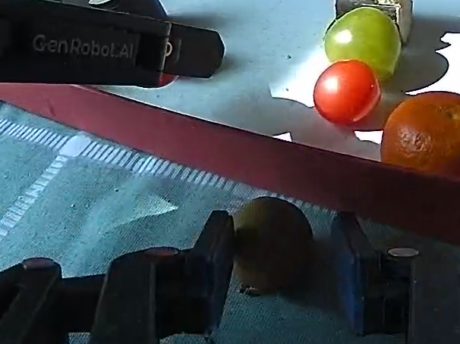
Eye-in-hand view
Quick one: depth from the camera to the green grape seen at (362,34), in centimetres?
Approximately 24.3 cm.
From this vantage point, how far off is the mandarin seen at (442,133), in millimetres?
I'd estimate 181 mm.
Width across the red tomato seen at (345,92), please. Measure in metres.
About 0.028 m, judging by the image.
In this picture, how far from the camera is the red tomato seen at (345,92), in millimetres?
227 mm, roughly.
